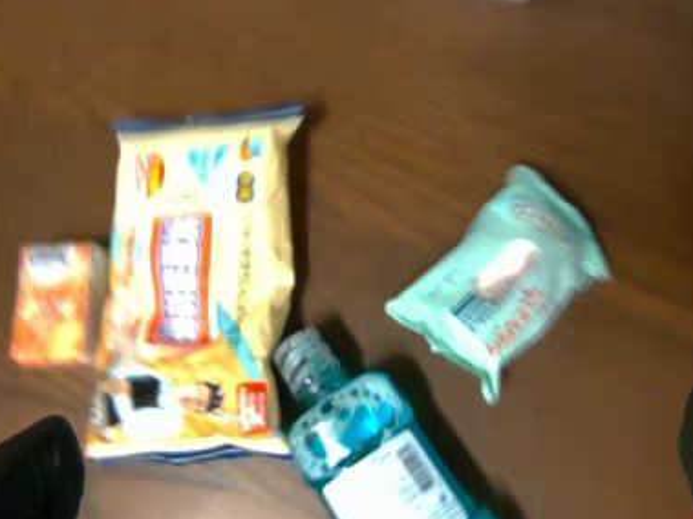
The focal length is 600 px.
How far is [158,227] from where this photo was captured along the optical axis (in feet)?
1.181

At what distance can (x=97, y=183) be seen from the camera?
411mm

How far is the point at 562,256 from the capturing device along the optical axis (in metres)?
0.328

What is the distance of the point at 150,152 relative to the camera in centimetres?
37.6

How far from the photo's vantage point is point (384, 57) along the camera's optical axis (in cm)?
40.2

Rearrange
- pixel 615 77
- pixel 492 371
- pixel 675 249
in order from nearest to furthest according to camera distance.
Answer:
pixel 492 371 < pixel 675 249 < pixel 615 77

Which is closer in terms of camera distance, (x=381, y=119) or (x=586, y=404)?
(x=586, y=404)

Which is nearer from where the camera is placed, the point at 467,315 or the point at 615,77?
the point at 467,315

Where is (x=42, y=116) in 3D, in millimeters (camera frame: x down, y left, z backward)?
(-104, 218, -428)

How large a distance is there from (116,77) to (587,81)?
32.8cm

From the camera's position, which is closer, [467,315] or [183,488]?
[467,315]

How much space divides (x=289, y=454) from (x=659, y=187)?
274 millimetres

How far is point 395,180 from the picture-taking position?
0.383 meters

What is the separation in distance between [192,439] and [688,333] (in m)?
0.293

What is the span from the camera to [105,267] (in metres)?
0.379

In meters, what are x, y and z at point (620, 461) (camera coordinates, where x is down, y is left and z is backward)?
(0.114, -0.155, -0.333)

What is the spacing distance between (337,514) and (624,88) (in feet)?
1.020

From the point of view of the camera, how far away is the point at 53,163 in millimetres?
419

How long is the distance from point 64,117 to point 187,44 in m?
0.102

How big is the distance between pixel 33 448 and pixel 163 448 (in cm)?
29.2

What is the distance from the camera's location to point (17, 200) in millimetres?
417

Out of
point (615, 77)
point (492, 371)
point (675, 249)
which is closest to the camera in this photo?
point (492, 371)

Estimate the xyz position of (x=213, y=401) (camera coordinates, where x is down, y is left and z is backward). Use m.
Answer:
(0.080, 0.075, -0.341)
